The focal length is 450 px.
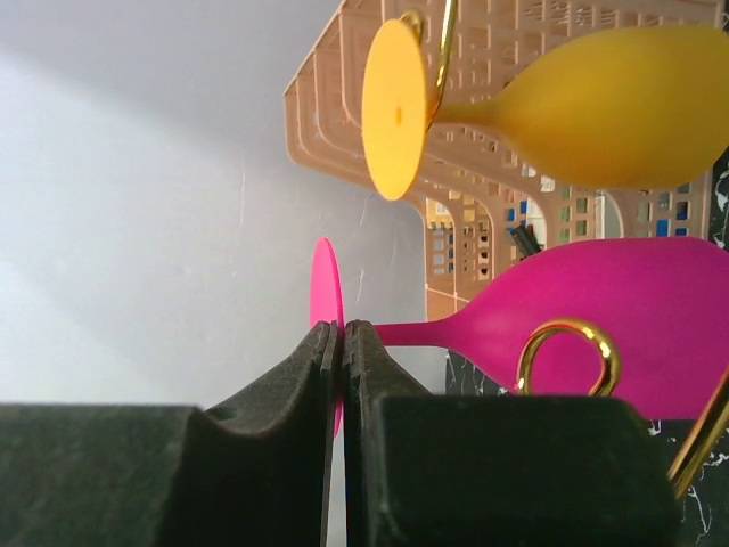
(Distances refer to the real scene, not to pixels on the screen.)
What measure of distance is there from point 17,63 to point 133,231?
0.234 meters

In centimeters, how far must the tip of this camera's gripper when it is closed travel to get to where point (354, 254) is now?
58.8

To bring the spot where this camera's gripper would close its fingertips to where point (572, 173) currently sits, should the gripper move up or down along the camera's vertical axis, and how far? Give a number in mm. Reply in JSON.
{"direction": "up", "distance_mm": 70}

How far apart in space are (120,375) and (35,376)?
10.5 cm

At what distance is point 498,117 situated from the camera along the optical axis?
213 mm

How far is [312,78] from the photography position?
45.3 centimetres

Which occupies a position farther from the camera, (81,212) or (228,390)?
(228,390)

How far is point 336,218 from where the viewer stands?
0.710 m

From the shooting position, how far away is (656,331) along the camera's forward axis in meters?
0.163

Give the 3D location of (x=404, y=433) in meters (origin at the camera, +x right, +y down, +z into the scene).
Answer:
(0.003, 0.012, 0.034)

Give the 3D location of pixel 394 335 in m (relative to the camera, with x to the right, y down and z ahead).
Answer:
(0.011, 0.022, 0.173)

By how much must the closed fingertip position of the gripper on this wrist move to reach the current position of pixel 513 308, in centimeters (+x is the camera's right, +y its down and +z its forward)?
(6.5, -0.5, 2.4)

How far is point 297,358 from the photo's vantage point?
0.103 metres

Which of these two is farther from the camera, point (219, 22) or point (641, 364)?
point (219, 22)

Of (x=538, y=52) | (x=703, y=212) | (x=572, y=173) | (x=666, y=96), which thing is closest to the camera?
(x=666, y=96)

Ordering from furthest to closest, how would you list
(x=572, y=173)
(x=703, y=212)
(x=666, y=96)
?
(x=703, y=212)
(x=572, y=173)
(x=666, y=96)

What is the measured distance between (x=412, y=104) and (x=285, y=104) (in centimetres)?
40.2

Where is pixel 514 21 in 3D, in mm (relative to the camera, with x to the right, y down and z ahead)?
(93, -160, 277)

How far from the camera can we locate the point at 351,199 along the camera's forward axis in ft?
2.334

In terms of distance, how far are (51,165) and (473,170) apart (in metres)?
0.537

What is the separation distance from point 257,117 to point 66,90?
0.237 m

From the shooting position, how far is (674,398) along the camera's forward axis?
0.169 metres

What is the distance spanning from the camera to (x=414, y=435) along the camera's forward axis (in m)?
0.033

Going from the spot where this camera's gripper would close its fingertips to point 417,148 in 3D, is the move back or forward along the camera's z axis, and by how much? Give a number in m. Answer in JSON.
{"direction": "forward", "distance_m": 0.027}

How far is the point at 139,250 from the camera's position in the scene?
0.629 m

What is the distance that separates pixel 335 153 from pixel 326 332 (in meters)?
0.395

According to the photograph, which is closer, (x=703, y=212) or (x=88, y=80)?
(x=703, y=212)
